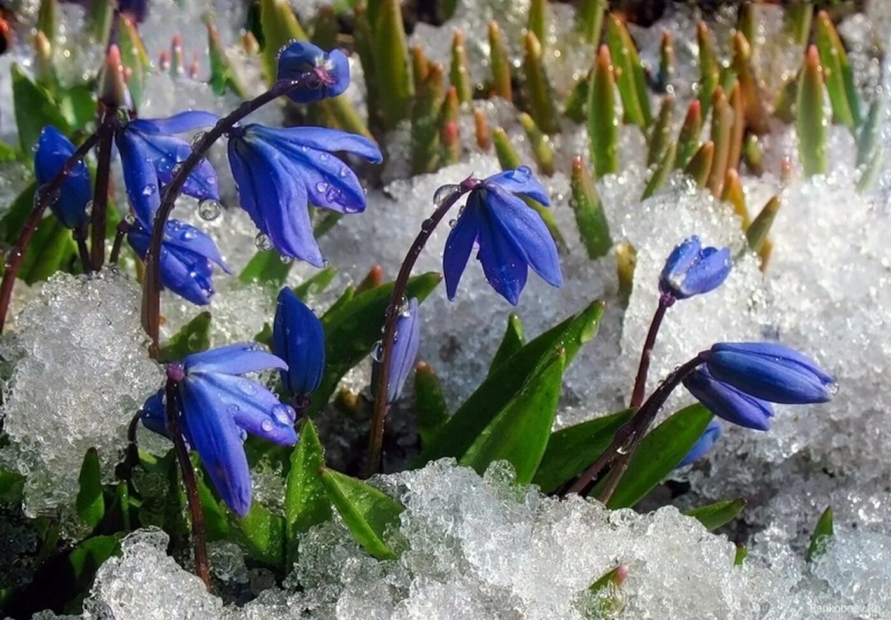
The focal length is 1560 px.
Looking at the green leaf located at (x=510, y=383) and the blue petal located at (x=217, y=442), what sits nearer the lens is the blue petal.
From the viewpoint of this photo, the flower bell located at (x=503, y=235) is 19.7 centimetres away.
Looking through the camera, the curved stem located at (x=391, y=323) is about 20.5 centimetres away.
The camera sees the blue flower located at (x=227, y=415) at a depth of 18.3 centimetres.
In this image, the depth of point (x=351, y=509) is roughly 19.9 centimetres.
